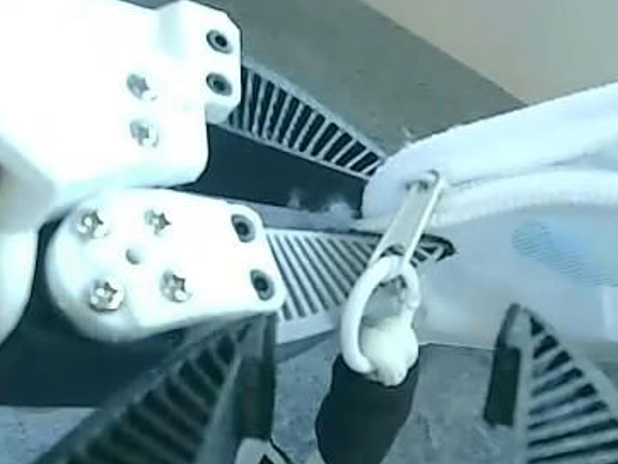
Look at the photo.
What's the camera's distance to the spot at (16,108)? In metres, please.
0.11
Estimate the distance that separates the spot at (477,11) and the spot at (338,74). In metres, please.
0.13
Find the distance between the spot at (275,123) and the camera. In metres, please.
0.18
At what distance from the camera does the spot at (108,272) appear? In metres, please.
0.13
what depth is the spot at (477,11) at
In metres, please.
0.58
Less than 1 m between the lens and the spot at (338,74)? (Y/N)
Y.
